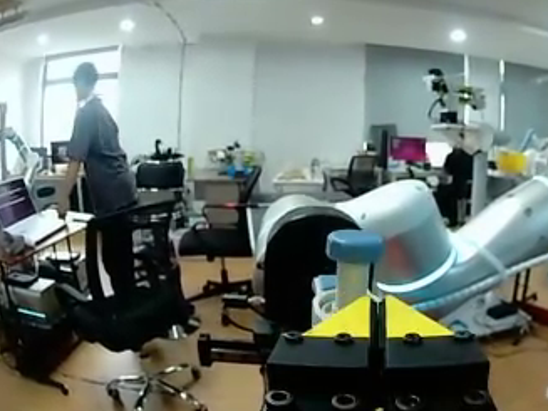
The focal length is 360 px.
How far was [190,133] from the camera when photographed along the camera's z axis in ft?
15.54

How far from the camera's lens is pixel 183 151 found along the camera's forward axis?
4.76 meters

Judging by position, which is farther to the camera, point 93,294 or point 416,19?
point 416,19

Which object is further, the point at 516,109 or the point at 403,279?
the point at 516,109

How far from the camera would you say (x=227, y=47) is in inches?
179.56

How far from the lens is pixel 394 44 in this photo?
4.53 metres

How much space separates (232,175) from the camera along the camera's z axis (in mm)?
3630

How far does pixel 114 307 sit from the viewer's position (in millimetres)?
1274

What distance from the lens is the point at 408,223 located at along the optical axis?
13.33 inches

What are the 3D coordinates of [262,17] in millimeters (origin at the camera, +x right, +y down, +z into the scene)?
(-240, -2115, 3699)

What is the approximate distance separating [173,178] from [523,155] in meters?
3.68

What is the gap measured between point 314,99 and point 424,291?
4.70m

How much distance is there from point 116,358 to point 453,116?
2422 mm

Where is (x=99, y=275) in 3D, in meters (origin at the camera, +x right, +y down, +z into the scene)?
(-0.667, 0.267, 1.205)

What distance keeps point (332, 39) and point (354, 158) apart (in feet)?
5.69

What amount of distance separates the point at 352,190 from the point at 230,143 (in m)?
1.76

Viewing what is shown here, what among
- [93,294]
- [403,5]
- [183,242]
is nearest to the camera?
[93,294]

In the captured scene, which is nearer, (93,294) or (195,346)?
(93,294)

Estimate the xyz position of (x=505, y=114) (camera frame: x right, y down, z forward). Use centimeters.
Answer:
(371.3, -146.3, 476.8)

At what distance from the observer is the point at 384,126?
15.803ft

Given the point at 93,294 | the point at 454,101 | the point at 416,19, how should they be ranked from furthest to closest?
the point at 416,19 > the point at 454,101 > the point at 93,294

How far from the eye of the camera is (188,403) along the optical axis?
4.855ft

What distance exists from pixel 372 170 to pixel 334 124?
892 mm
